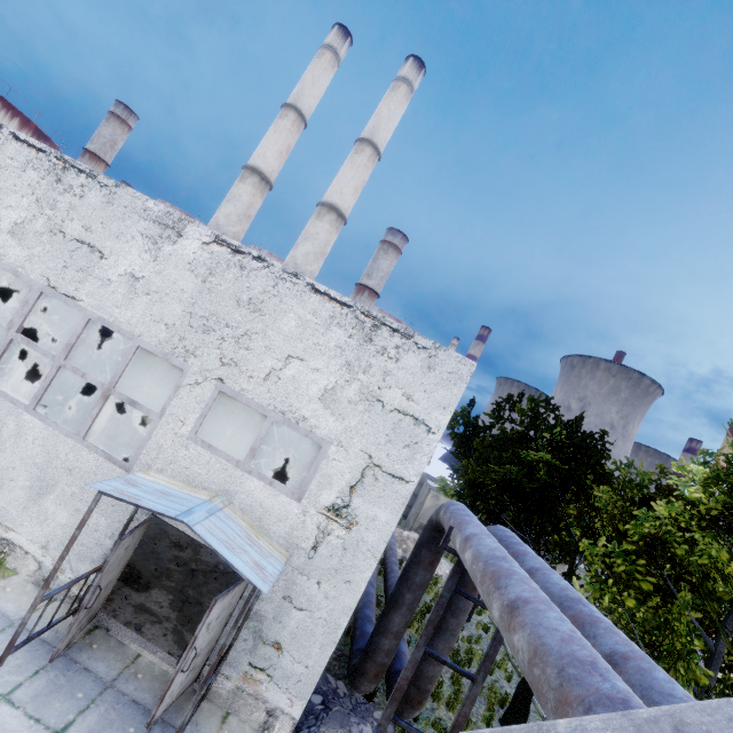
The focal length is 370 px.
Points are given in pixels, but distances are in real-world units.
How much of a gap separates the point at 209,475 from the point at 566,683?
21.9 feet

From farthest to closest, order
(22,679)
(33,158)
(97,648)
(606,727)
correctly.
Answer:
(33,158)
(97,648)
(22,679)
(606,727)

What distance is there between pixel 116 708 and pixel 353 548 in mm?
4452

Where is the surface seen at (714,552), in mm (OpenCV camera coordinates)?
(6302, 3374, 6645)

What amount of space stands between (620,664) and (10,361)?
2396 cm

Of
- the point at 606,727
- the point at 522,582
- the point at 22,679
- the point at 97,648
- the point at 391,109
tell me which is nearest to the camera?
the point at 606,727

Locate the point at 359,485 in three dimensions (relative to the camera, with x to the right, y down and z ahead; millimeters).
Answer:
(-147, 2339, 7230)

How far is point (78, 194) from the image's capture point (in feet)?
27.2

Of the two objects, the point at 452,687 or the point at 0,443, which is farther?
the point at 452,687

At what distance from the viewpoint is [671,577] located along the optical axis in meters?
7.97

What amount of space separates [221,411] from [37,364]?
30.4ft

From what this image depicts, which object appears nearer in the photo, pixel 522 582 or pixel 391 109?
pixel 522 582

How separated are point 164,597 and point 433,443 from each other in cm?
722

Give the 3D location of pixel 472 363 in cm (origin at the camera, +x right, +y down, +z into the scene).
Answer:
(215, -6, 743)

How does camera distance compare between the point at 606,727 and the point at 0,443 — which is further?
the point at 0,443

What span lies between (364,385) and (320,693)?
6974 millimetres

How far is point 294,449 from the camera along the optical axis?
81.1 ft

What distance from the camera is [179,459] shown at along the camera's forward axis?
7438 millimetres

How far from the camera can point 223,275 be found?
25.9 ft

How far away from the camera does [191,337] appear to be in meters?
7.75

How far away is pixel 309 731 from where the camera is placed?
7066 millimetres

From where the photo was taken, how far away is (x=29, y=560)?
7312mm

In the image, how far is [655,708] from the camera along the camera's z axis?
5.84 ft
